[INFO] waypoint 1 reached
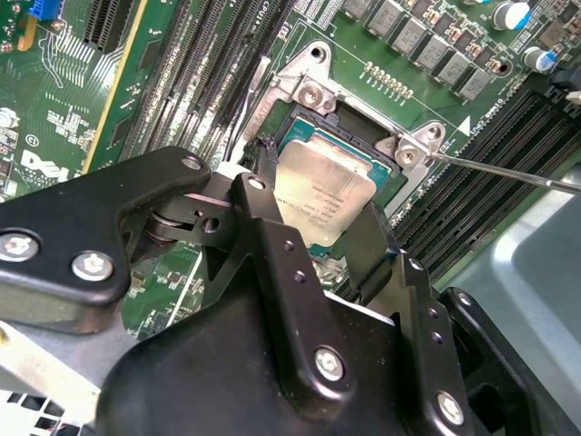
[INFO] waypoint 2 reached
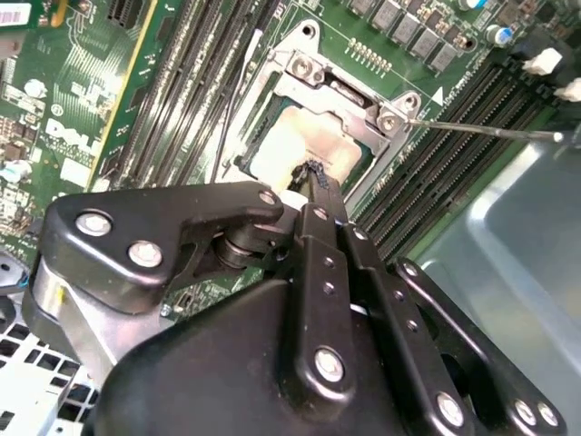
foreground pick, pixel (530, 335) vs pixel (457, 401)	Pixel (457, 401).
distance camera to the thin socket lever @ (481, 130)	12.4 centimetres.
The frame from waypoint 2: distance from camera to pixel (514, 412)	8.1 centimetres.
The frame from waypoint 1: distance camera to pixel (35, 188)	15.9 centimetres.
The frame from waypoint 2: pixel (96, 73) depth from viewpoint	15.9 centimetres.
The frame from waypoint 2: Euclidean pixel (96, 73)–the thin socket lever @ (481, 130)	16.0 centimetres.
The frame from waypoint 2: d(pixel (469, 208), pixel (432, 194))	2.5 centimetres.
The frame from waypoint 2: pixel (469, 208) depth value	19.4 centimetres.
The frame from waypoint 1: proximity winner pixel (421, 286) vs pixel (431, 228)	Pixel (421, 286).
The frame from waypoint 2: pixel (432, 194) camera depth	18.6 centimetres.
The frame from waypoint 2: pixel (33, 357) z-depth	23.5 centimetres.
